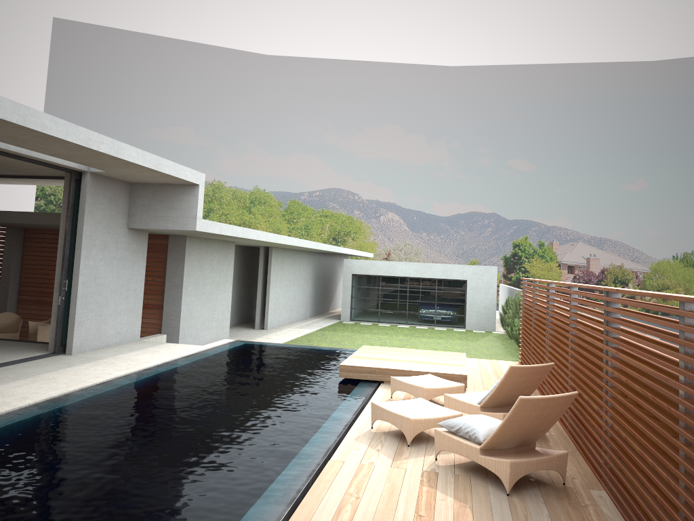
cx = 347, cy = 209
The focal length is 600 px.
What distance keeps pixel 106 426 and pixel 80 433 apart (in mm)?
314

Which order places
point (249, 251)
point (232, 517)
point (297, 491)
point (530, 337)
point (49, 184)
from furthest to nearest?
1. point (249, 251)
2. point (49, 184)
3. point (530, 337)
4. point (297, 491)
5. point (232, 517)

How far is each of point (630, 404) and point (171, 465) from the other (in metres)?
3.83

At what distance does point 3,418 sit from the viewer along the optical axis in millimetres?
6430

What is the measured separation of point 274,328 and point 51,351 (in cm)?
1185

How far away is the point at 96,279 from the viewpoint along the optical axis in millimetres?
11182

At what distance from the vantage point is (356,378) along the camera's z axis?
947cm

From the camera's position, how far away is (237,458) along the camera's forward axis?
5532 millimetres

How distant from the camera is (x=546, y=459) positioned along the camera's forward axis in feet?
16.8

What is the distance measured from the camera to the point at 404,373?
9.35 meters

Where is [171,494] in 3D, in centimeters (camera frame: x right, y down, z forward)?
(-136, 219, 462)

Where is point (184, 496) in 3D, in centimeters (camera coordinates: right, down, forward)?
(-125, 219, 459)

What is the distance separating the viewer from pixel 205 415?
275 inches

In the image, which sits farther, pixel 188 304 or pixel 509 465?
pixel 188 304

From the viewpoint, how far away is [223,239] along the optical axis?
16202 mm

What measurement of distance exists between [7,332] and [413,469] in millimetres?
12135

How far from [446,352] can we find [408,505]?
7100 mm

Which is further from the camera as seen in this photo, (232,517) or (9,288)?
(9,288)

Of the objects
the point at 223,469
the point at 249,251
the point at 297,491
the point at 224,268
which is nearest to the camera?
the point at 297,491

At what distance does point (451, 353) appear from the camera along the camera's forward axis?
37.8 ft

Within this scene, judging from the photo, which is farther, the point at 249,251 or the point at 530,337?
the point at 249,251

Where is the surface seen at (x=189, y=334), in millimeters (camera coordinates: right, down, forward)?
(-3988, 3133, 15158)

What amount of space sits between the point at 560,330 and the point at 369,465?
11.2 ft
